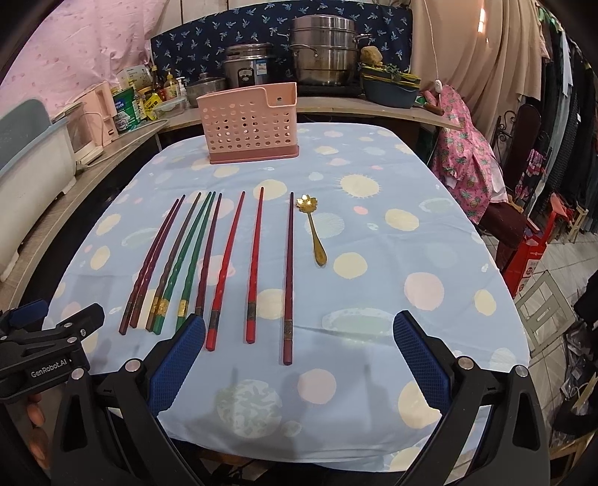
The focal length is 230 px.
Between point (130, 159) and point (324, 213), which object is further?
point (130, 159)

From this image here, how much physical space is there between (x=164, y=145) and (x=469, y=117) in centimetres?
138.7

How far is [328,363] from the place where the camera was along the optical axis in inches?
6.76

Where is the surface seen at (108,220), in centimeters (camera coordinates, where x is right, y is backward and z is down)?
(-37.1, -33.1, -6.0)

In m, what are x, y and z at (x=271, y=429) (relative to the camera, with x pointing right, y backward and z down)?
(-0.021, -0.134, 0.133)

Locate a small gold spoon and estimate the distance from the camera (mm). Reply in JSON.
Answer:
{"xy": [313, 228], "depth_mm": 281}

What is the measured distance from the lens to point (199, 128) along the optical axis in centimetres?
66.5

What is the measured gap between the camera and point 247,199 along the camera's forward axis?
0.331 meters

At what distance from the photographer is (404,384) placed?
151 millimetres

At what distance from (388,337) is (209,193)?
1.065 ft

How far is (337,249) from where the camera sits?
0.843 feet

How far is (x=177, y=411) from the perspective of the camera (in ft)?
0.455

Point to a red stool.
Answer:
[531, 254]

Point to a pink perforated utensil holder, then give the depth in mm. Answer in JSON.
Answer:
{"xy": [249, 123], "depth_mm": 371}

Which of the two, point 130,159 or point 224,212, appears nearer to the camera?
point 224,212

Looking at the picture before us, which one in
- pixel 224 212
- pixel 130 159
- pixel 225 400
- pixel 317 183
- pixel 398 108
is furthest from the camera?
pixel 398 108

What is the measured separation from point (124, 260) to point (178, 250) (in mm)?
95

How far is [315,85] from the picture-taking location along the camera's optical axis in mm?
742

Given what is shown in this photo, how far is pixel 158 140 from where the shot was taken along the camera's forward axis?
648mm

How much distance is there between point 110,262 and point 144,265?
0.262ft
